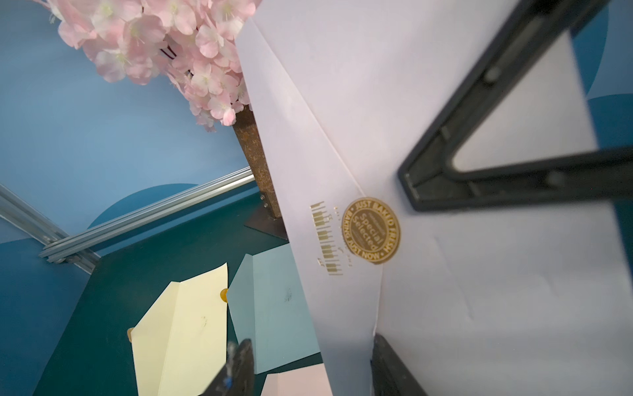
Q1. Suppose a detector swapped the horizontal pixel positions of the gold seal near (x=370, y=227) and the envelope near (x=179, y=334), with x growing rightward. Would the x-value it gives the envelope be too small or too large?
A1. too large

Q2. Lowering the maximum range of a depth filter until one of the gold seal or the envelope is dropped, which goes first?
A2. the envelope

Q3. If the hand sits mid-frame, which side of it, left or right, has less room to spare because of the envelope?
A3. left

